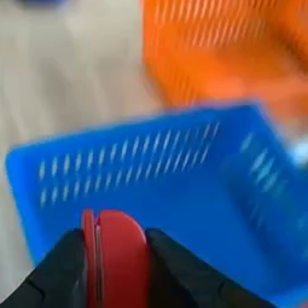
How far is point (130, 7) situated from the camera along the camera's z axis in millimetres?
367

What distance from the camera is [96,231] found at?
0.092 metres

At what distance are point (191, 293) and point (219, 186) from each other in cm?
20.6

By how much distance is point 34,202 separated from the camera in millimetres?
217

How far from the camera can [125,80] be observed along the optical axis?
31.4 cm

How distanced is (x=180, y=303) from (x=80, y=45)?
0.287 m

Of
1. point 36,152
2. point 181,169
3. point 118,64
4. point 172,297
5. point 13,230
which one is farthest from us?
point 118,64

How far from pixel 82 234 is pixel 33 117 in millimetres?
194

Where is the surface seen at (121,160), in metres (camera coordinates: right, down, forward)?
(-0.020, 0.004, 0.233)

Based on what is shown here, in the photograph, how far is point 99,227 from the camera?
92 mm

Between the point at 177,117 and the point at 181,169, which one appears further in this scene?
the point at 181,169

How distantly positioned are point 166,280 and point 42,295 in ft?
0.085

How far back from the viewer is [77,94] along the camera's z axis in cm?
29.4

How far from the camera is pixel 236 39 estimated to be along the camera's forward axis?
1.202 feet

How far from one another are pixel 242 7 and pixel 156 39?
0.101 m

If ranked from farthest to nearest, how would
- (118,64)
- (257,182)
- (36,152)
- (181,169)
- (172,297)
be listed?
(118,64) > (181,169) > (257,182) > (36,152) > (172,297)

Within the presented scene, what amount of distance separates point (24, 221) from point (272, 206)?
145 millimetres

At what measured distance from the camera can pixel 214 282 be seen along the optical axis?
0.246ft

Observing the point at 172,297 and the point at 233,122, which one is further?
the point at 233,122

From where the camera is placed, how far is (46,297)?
0.209 ft

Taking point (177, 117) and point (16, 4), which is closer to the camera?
point (177, 117)

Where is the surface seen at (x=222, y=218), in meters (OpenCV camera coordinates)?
(0.043, 0.042, 0.262)

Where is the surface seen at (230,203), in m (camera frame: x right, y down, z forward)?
(0.048, 0.033, 0.267)
